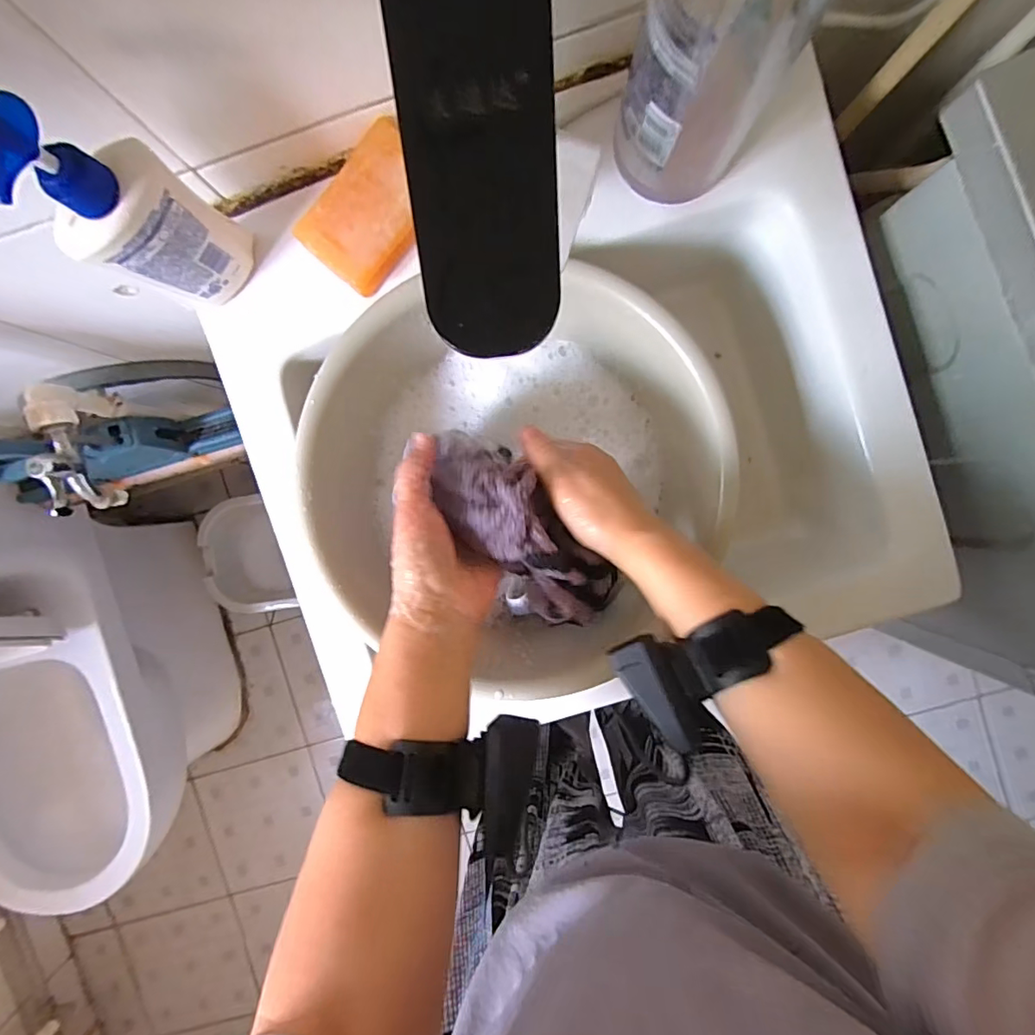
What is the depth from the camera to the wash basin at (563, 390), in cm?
43.3
